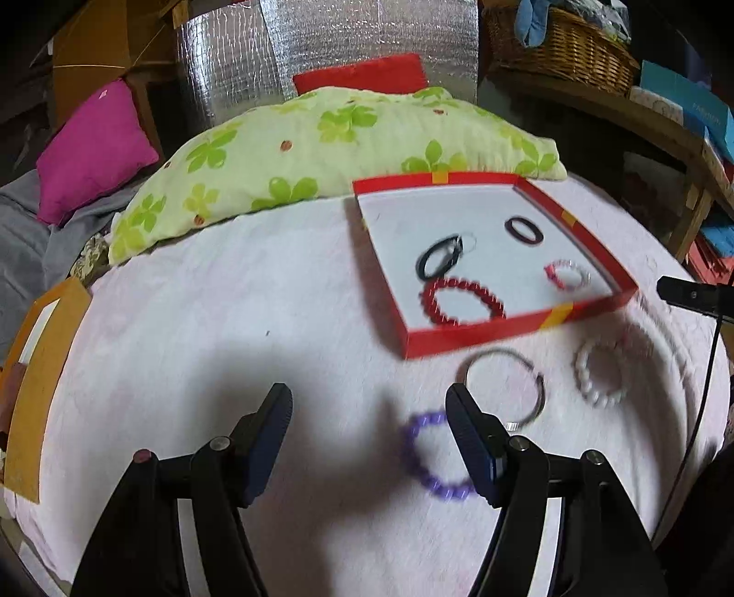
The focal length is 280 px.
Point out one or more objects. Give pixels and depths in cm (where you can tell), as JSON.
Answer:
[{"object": "thin metal bangle", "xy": [505, 386]}, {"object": "purple bead bracelet", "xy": [429, 459]}, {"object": "white bead bracelet", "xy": [601, 377]}, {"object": "black hair tie", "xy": [438, 260]}, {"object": "pink blanket", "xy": [230, 322], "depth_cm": 23.8}, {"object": "red box", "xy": [482, 338], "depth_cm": 18.9}]

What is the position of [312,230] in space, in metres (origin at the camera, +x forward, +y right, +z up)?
(0.328, -0.066, 0.103)

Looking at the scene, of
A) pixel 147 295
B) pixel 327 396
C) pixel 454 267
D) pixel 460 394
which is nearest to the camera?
pixel 460 394

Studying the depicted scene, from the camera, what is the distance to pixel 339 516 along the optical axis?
13.2 centimetres

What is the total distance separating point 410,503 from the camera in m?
0.14

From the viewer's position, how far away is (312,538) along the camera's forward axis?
0.404 ft

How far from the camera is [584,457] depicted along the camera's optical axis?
0.208ft

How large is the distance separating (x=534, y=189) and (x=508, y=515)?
0.43 m

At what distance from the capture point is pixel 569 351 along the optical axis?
0.607 ft

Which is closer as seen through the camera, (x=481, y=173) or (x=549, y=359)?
(x=549, y=359)

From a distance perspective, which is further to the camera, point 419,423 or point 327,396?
point 327,396

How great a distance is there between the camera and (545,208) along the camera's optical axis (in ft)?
1.05

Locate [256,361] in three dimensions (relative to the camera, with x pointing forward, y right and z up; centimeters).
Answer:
(20.9, -8.8, -3.6)

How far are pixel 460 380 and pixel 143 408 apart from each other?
0.860ft

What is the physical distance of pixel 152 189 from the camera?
35.8 cm

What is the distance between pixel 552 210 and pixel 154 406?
506 millimetres

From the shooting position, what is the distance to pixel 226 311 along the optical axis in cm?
24.8

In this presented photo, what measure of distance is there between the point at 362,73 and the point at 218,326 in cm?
86.0
